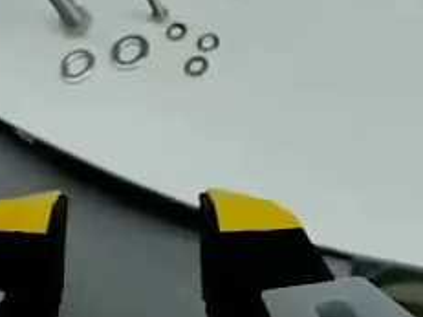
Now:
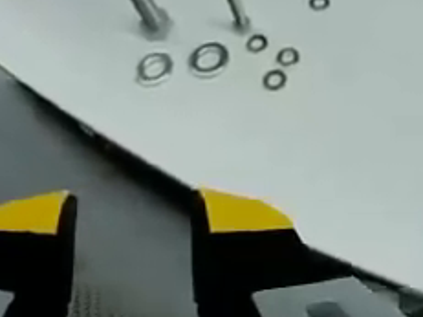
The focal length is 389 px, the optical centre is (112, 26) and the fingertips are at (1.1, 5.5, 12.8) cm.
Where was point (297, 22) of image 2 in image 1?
[216, 7]
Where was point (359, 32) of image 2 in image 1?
[282, 13]
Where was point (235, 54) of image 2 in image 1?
[155, 44]
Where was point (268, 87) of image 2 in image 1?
[190, 74]
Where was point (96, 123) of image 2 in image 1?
[31, 128]
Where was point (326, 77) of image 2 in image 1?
[249, 59]
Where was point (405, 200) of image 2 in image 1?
[343, 171]
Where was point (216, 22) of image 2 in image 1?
[135, 14]
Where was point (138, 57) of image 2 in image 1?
[60, 55]
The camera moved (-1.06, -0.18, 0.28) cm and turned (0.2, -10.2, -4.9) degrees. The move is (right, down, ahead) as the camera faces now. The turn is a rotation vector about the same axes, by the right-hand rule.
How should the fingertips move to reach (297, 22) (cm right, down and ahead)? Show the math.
In image 1: (216, 7)
Lens distortion: too large to triangulate
Depth ≈ 31.4 cm
Right of the camera ≈ 16.2 cm
Down from the camera ≈ -0.3 cm
From the fingertips = (right, down, depth) - fingertips = (16.2, -0.3, 31.4) - (1.1, 5.5, 12.8) = (15.1, -5.8, 18.6) cm
Between the fingers? no
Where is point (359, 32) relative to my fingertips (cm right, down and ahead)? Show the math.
In image 1: (282, 13)
Lens distortion: too large to triangulate
Depth ≈ 27.4 cm
Right of the camera ≈ 20.4 cm
Down from the camera ≈ 0.5 cm
From the fingertips = (right, down, depth) - fingertips = (20.4, 0.5, 27.4) - (1.1, 5.5, 12.8) = (19.3, -5.0, 14.6) cm
Between the fingers? no
